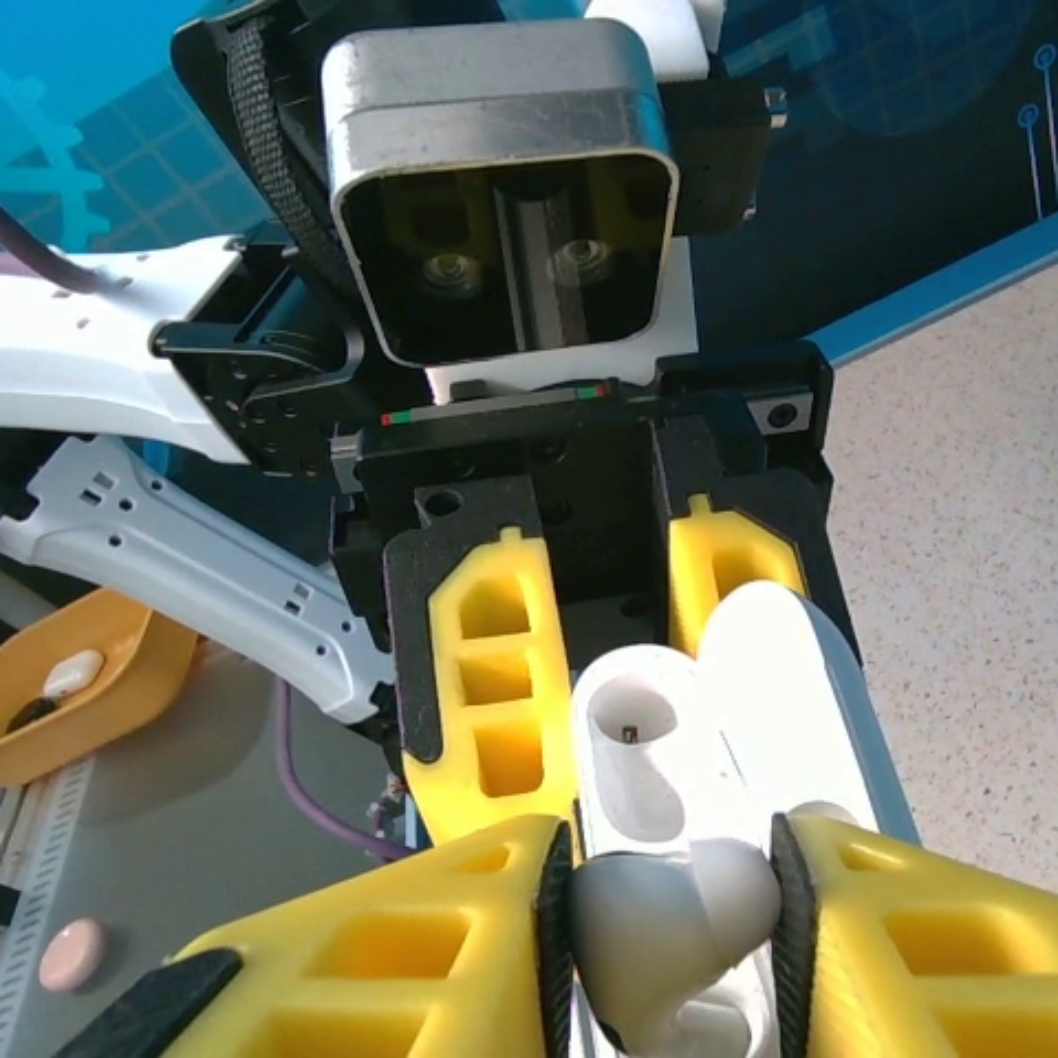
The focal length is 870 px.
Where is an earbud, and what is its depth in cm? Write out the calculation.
Pixel: (660, 924)
Edges: (577, 962), (771, 933)
Size in the image = √((771 − 577)² + (962 − 933)²) = 196 px
Real size ≈ 1.9 cm
Depth = focal length × real size ÷ size in the image = 870 × 1.9 ÷ 196 = 8.4 cm
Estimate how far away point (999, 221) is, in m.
0.758
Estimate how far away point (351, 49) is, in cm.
10.5
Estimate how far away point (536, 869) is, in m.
0.075
